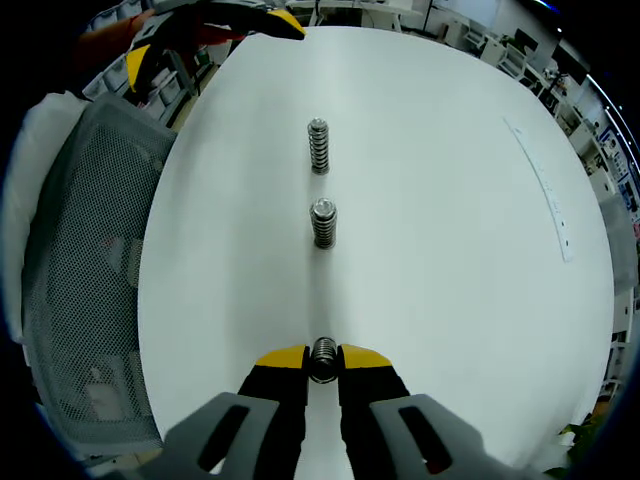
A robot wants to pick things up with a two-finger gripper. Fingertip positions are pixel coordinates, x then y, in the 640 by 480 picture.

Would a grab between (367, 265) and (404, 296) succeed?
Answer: No

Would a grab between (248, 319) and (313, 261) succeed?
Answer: No

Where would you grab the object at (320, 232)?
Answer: [[296, 230], [350, 228]]

